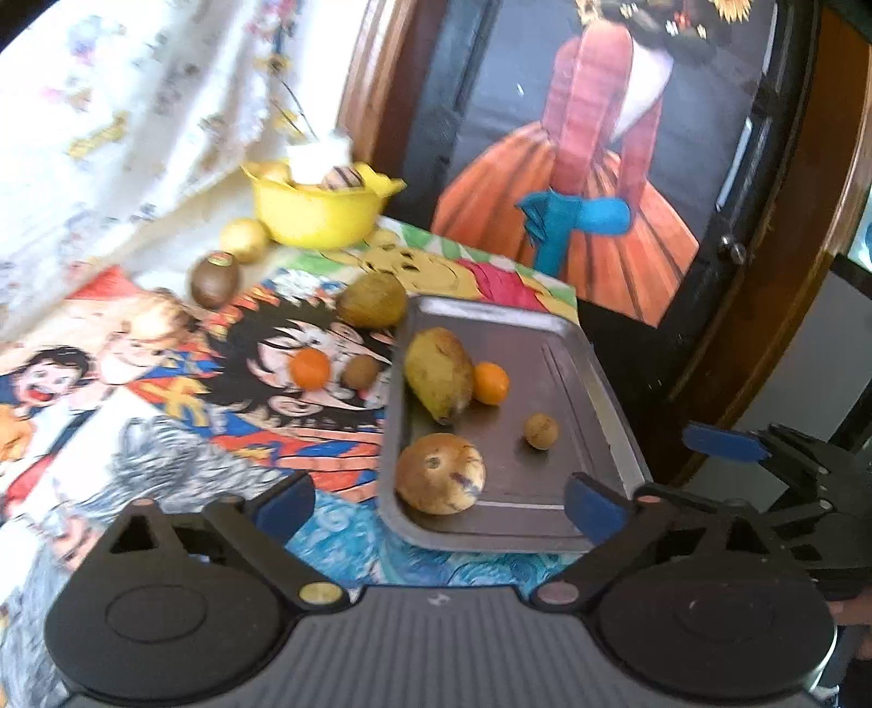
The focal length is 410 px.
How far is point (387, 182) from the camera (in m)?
0.53
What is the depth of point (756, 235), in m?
0.70
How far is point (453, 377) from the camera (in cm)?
28.9
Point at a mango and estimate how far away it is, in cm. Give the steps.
Pixel: (439, 372)
Edge pixels: (414, 337), (466, 407)
Size in the image = sqrt((466 - 414)^2 + (407 - 337)^2) = 87 px
Physical size ≈ 6.5 cm
Depth = focal length * physical size / size in the image = 410 * 6.5 / 87 = 30.6 cm
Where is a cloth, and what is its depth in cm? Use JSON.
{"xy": [135, 414], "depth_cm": 21.5}
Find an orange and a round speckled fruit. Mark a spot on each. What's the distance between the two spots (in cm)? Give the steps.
Orange: at (491, 384), depth ≈ 31.7 cm
Round speckled fruit: at (439, 473), depth ≈ 21.7 cm
Gap across the image ≈ 6.3 cm
Depth gap = 31.7 - 21.7 = 10.0 cm
Total distance = sqrt(gap across the image^2 + depth gap^2) = sqrt(6.3^2 + 10.0^2) = 11.8 cm
